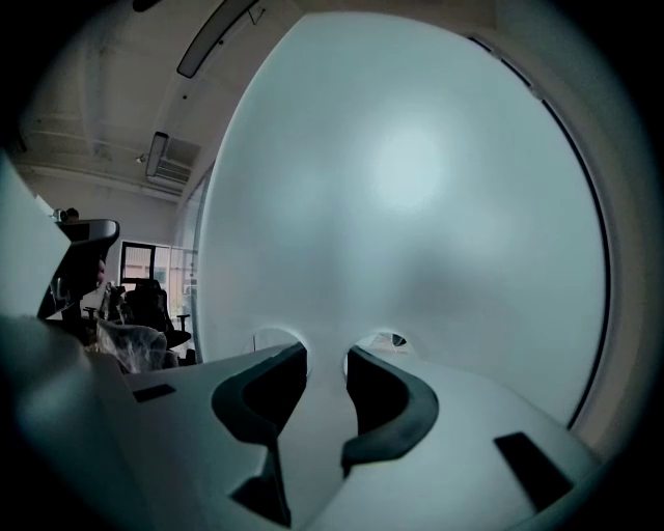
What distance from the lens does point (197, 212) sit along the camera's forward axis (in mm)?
1393

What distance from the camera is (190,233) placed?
151.2cm

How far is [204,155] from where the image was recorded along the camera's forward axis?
173.5 cm

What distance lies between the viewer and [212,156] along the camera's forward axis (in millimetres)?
1429

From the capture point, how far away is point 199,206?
1.36 m

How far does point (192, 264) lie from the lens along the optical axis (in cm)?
137.9

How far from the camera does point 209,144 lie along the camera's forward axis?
1722mm
